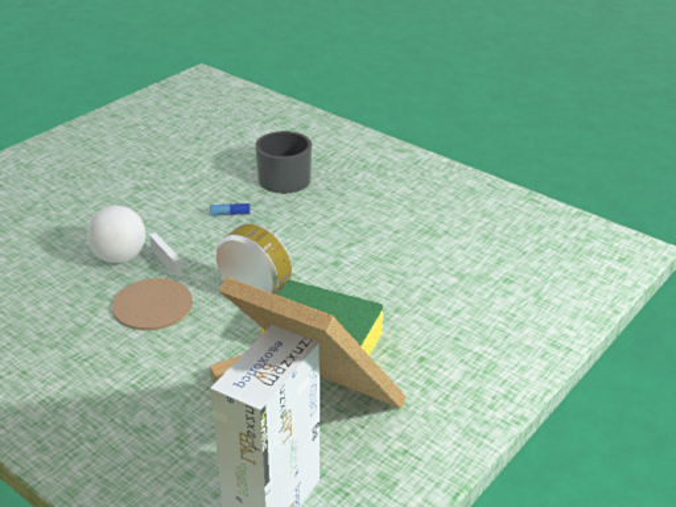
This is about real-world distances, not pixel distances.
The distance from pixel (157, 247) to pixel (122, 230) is 5.4 cm.
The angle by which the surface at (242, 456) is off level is 90°.
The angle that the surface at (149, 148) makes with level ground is 0°.
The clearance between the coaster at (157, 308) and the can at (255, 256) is 3.9 cm.
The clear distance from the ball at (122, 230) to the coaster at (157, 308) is 3.3 cm.
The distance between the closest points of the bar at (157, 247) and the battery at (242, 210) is 8.7 cm.
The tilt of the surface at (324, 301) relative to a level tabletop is 0°.
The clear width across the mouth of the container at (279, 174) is 6.5 cm.
